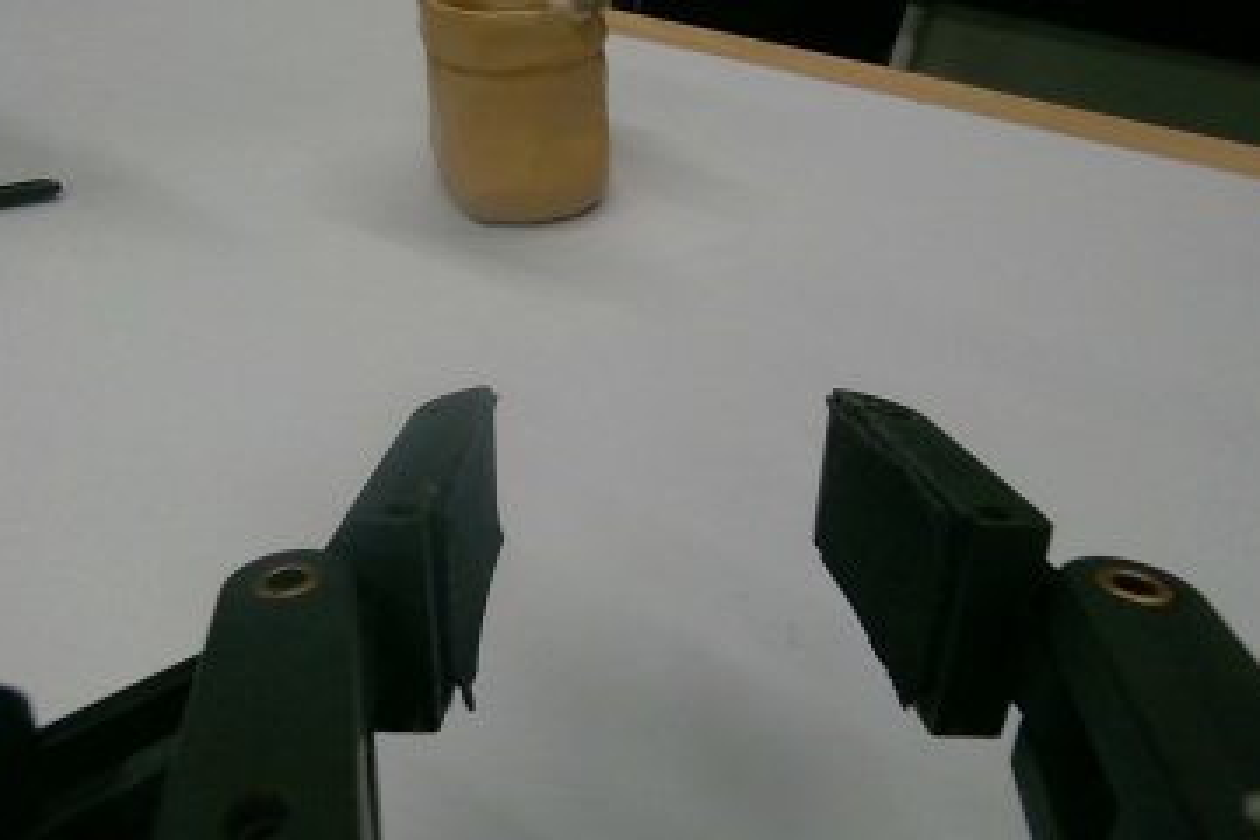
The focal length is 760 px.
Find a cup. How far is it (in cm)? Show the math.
Position in the image: (519, 110)
Opposite edges: (432, 112), (607, 112)
Span in pixels = 607 - 432 = 175 px
Real span ≈ 6.5 cm
Depth = focal length · real span / span in pixels = 760 · 6.5 / 175 = 28.2 cm
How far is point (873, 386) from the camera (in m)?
0.240
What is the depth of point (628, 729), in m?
0.163
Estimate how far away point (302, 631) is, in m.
0.063
